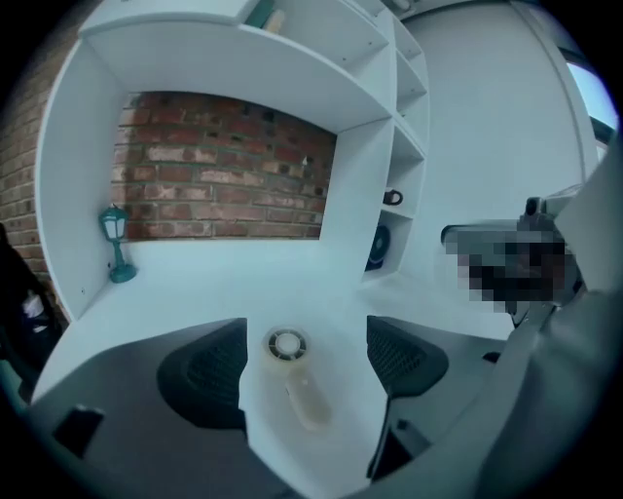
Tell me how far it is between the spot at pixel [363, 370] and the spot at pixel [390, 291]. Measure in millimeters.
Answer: 333 millimeters
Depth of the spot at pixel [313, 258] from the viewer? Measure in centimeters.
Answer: 62.6 centimeters
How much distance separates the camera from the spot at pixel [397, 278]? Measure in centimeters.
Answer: 58.0 centimeters
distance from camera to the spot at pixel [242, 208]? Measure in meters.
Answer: 0.496 meters
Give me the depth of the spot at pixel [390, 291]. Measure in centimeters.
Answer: 46.8 centimeters
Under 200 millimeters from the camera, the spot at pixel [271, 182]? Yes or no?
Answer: no
